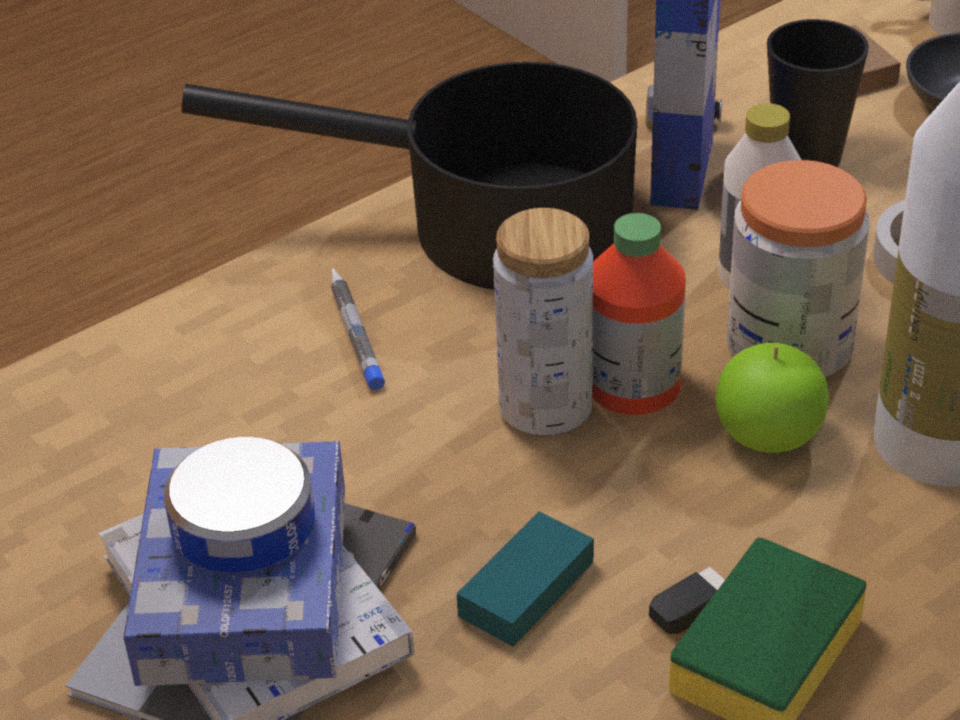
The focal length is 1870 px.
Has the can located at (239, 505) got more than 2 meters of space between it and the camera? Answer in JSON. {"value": false}
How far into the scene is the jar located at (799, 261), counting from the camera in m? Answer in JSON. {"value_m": 1.22}
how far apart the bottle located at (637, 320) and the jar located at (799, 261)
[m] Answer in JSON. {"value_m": 0.11}
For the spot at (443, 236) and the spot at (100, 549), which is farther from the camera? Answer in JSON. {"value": "spot at (443, 236)"}
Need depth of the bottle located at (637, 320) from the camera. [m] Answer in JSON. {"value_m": 1.22}
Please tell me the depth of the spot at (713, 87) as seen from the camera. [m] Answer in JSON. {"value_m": 1.46}
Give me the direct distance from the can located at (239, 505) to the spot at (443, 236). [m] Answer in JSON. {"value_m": 0.37}
